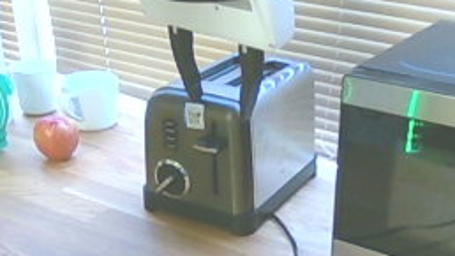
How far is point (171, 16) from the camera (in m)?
0.784
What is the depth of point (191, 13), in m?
0.763
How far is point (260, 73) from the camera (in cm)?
77.3
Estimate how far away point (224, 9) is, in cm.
73.1
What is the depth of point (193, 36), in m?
0.809
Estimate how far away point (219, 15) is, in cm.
73.9
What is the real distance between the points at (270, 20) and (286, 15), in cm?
1.9
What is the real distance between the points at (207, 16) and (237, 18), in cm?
4.2
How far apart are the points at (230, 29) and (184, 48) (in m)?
0.090
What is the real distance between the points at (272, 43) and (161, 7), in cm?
15.5
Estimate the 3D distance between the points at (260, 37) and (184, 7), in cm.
10.4
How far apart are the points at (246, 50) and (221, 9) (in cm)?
4.9
